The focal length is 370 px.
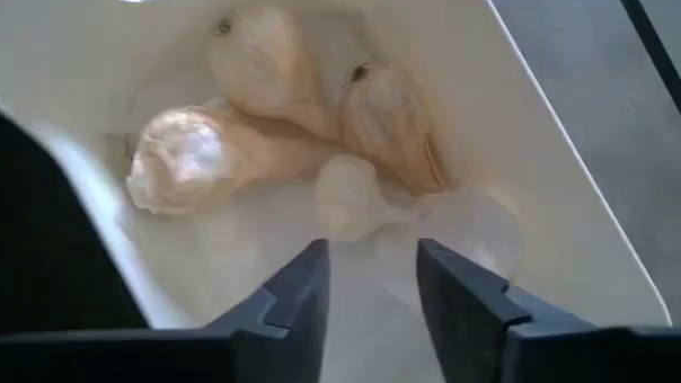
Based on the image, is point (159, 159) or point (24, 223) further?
point (24, 223)

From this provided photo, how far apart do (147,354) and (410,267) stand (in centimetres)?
13.4

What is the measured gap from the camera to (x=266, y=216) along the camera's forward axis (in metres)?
0.160

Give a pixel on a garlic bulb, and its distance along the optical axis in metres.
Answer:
[355, 197], 0.149 metres

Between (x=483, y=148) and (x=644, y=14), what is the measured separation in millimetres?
1583

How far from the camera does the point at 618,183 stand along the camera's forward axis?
1.135 meters

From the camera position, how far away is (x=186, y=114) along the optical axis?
129 millimetres

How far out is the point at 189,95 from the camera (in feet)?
0.500

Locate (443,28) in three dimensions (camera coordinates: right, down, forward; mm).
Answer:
(35, -55, 122)

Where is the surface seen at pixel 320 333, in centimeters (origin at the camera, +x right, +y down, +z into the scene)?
(-0.4, 3.3, 8.3)

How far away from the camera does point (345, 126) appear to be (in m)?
0.156

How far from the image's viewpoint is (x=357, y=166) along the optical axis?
6.02 inches

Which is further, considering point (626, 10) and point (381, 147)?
point (626, 10)

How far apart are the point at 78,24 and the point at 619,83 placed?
4.889ft

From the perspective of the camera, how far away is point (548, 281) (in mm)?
129

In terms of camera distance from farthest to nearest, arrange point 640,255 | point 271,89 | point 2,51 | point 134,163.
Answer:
point 640,255
point 271,89
point 134,163
point 2,51

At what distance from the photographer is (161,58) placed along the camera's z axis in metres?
0.144

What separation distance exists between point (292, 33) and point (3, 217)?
0.145 m
